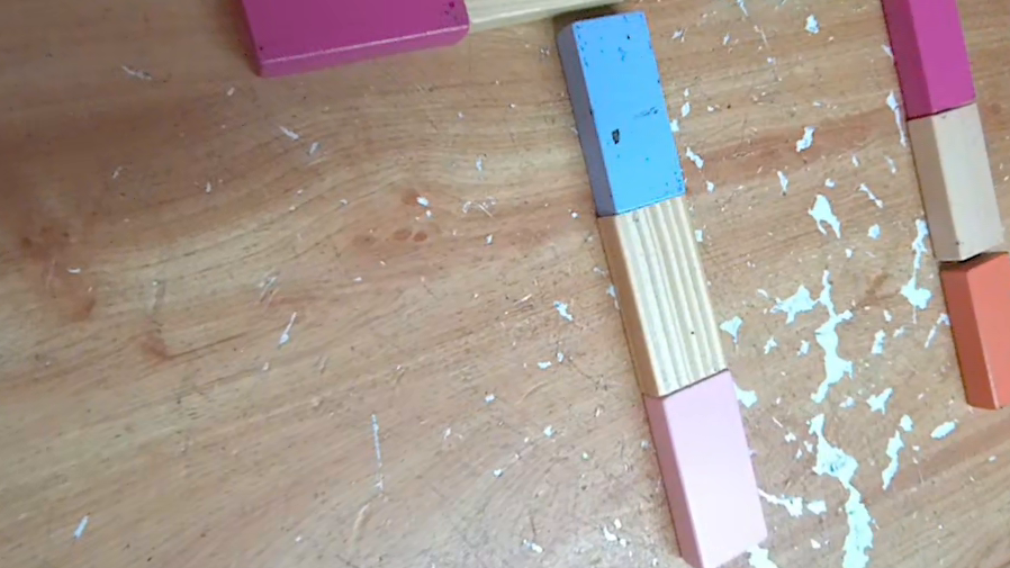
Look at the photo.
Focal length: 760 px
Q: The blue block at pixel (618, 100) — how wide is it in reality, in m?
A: Somewhere near 0.032 m.
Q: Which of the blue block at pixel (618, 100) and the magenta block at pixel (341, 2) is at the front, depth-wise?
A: That would be the magenta block.
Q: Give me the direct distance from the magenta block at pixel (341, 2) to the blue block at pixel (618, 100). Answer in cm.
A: Roughly 8.9 cm.
